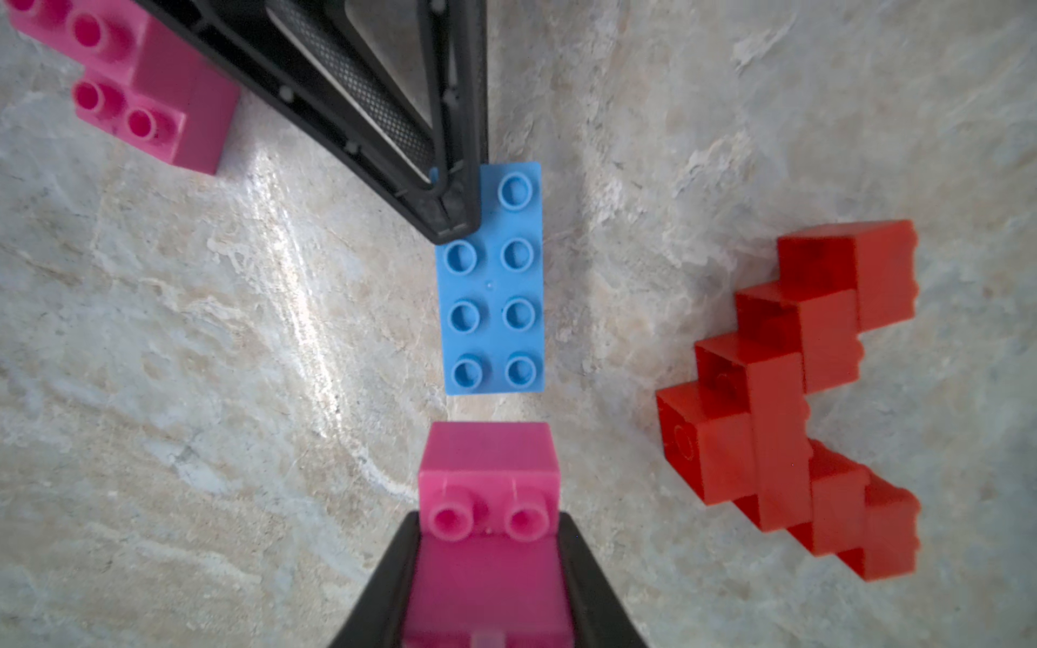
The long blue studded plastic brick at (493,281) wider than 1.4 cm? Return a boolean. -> true
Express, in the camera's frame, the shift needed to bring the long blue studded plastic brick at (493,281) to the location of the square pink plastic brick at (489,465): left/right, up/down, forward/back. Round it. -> left: 0 cm, down: 4 cm, back: 3 cm
